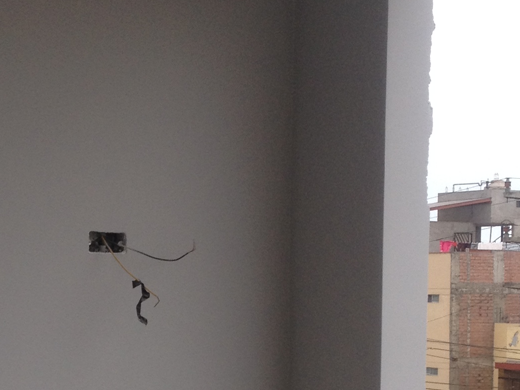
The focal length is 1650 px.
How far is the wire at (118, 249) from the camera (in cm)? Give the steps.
Opposite edges: (90, 238), (146, 318)
Physical size ~ 23.5 cm
Size in pixels = sqrt((146 - 90)**2 + (318 - 238)**2) = 98 px
Distance = focal length * physical size / size in pixels = 1650 * 23.5 / 98 = 395.7 cm
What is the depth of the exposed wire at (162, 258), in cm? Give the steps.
Opposite edges: (130, 250), (195, 246)
Physical size ~ 15.7 cm
Size in pixels = sqrt((195 - 130)**2 + (250 - 246)**2) = 65 px
Distance = focal length * physical size / size in pixels = 1650 * 15.7 / 65 = 398.5 cm
